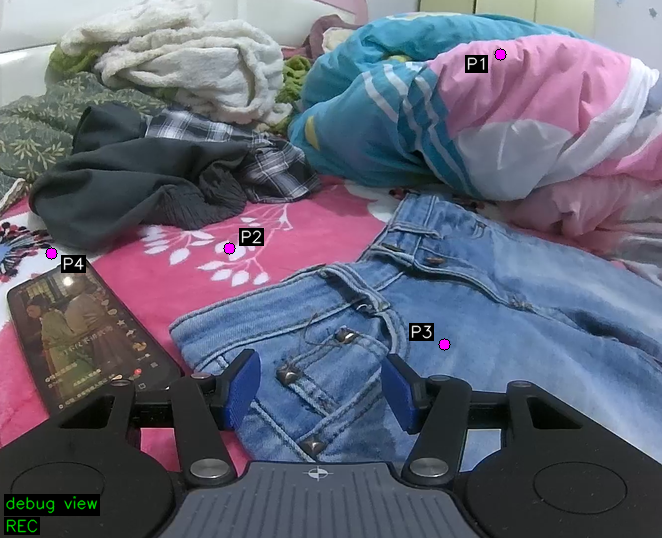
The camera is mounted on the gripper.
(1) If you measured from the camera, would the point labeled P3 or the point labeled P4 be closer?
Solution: the point labeled P3
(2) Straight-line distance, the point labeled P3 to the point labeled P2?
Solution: ~184 mm
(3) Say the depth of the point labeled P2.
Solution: ~294 mm
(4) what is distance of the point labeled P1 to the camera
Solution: ~317 mm
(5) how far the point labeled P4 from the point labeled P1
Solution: ~471 mm
